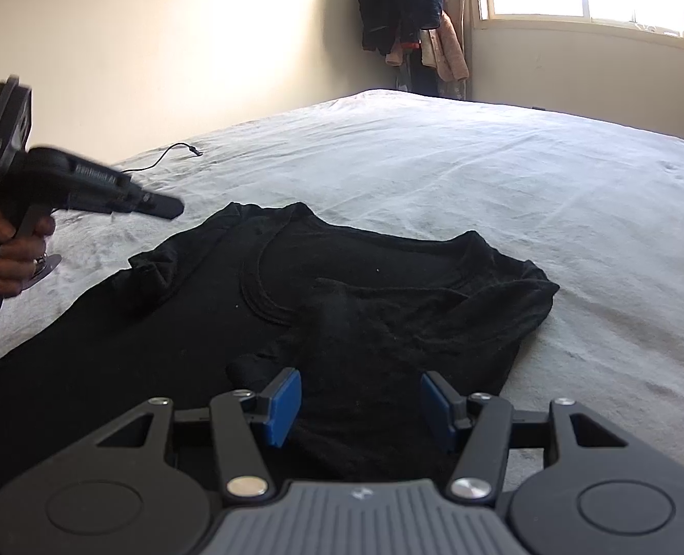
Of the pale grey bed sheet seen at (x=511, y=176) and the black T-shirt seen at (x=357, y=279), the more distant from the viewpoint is the pale grey bed sheet.
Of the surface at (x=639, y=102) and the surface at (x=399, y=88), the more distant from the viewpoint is the surface at (x=399, y=88).
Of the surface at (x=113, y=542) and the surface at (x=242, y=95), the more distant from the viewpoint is the surface at (x=242, y=95).
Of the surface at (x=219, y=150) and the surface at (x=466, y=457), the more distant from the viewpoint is the surface at (x=219, y=150).
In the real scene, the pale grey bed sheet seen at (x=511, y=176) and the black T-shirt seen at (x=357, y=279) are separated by 319 mm, point to point.
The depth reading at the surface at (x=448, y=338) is 212 mm.
